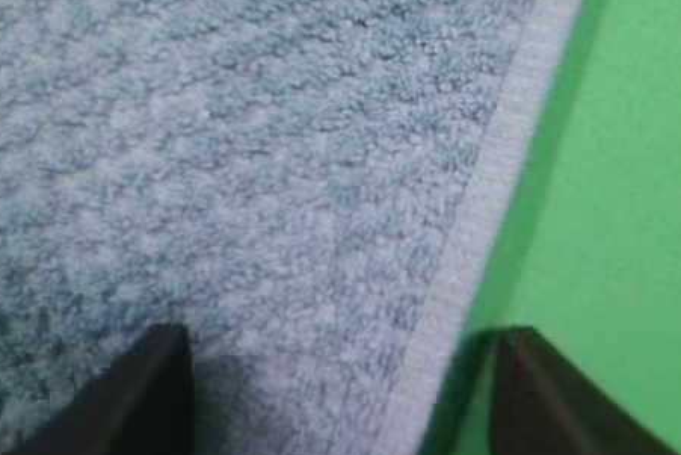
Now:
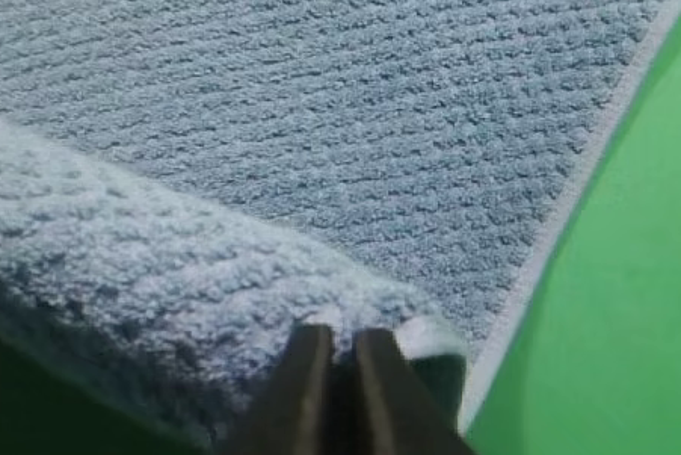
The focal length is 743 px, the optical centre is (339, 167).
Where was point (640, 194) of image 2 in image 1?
out of view
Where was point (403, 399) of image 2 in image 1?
on the gripper
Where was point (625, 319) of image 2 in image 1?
out of view
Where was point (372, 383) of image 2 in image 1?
on the gripper
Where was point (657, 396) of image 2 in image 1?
out of view
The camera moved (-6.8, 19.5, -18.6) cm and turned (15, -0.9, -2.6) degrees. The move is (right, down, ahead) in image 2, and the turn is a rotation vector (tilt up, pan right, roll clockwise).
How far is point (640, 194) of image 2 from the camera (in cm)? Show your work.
Match in image 1: out of view, so can't triangulate
Depth ≈ 25.8 cm
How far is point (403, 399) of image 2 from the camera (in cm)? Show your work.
Match in image 1: it moves with the camera, so can't triangulate
Depth ≈ 9.2 cm
